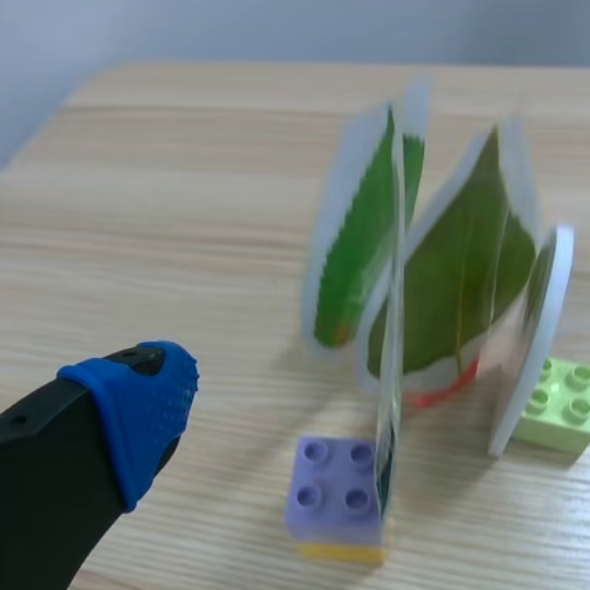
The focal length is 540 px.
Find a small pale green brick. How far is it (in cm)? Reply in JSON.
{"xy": [558, 420], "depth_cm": 21.1}
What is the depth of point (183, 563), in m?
0.212
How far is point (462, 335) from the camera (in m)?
0.217
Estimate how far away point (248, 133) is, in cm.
39.3
